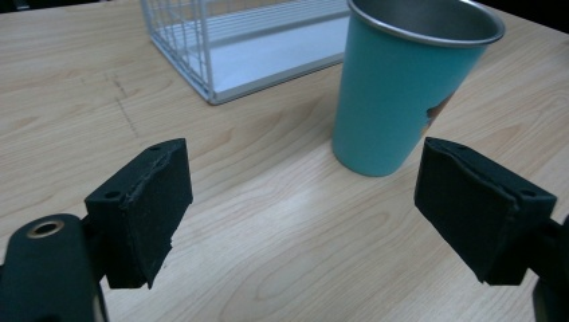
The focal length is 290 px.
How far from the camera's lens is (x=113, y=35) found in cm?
34.6

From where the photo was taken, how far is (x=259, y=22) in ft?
1.218

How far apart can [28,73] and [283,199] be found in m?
0.282

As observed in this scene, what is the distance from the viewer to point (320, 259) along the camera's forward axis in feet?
0.578

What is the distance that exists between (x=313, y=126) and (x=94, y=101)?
0.198 m

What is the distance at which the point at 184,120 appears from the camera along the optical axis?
0.252 metres

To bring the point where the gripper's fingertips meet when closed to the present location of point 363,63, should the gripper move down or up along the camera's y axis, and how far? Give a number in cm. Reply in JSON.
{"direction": "up", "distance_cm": 5.8}

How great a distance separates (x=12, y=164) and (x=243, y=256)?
0.180 metres

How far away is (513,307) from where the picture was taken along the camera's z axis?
166 mm

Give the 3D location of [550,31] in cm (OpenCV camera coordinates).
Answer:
(43.2, -21.1, 47.1)

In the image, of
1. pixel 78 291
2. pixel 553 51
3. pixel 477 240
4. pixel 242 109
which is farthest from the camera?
pixel 553 51

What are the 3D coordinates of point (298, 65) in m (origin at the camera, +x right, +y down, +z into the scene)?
(0.014, -0.100, 0.302)

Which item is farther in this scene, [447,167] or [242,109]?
[242,109]

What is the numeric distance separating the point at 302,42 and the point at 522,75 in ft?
0.914

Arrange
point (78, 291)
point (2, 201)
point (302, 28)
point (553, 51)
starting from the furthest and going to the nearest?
point (553, 51) > point (302, 28) > point (2, 201) > point (78, 291)

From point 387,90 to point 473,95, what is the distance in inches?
8.37

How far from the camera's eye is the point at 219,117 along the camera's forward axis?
0.258 meters

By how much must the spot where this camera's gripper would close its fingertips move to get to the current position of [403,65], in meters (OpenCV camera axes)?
(0.052, -0.052, 0.040)

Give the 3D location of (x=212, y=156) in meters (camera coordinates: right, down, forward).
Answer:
(-0.056, -0.004, 0.226)

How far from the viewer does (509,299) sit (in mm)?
169

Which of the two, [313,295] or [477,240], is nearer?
[477,240]

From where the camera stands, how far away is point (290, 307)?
15.6 cm

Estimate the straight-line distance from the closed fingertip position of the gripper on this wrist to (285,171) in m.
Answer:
0.111

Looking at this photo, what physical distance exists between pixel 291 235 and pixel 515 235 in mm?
132

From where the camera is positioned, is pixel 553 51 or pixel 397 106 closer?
pixel 397 106

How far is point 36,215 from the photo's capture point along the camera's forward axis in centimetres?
18.1

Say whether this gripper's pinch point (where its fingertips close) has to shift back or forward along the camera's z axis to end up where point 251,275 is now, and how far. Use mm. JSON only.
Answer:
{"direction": "forward", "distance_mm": 55}
